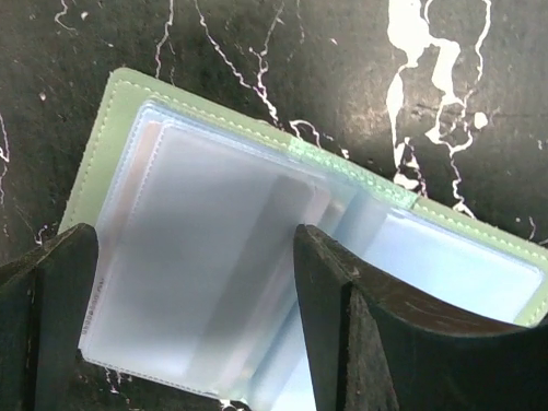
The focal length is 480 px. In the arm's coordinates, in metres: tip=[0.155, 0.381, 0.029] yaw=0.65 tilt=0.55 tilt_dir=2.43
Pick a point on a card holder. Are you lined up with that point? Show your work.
Card holder: pixel (200, 185)
Spot straight below the gripper: (196, 221)
Offset right in the image ~ 0.001 m
Offset up in the image ~ 0.013 m
Image right, in the arm's axes = (cos(yaw), sin(yaw)) = (cos(0.65), sin(0.65)) = (0.796, 0.605)
Image up, in the arm's axes = (-sin(yaw), cos(yaw)) = (-0.605, 0.796)
Move = offset right * image right + offset up * image up = 0.001 * (0.796, 0.605) + 0.013 * (-0.605, 0.796) = (-0.007, 0.011) m
Target = tip + move = (0.155, 0.381) + (-0.007, 0.011) = (0.148, 0.392) m
Distance to move = sqrt((-0.007)**2 + 0.011**2) = 0.013 m
Lined up (within 0.02 m)? 0.013 < 0.02, so yes
